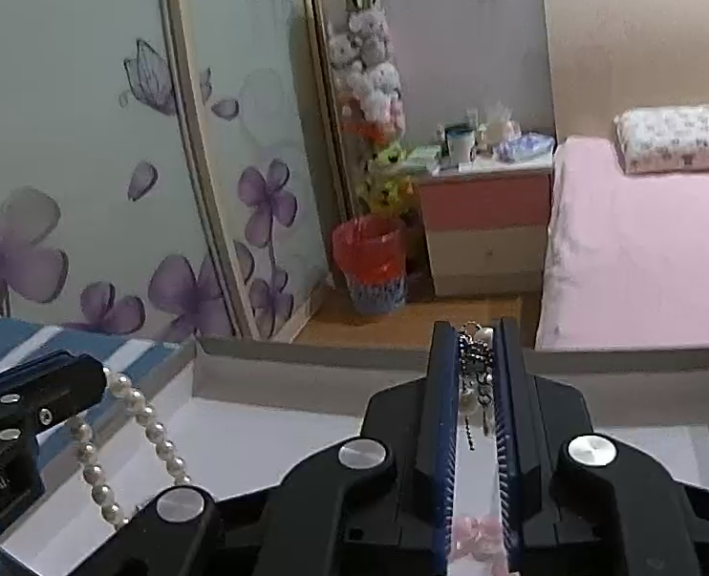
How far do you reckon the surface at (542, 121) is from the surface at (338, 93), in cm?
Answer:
approximately 75.7cm
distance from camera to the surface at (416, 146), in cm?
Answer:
approximately 214.4cm
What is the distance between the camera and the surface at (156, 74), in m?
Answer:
approximately 1.401m
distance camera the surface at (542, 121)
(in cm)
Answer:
approximately 200.4cm
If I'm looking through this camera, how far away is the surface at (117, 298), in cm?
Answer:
approximately 131.3cm
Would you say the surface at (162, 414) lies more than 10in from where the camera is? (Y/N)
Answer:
Y
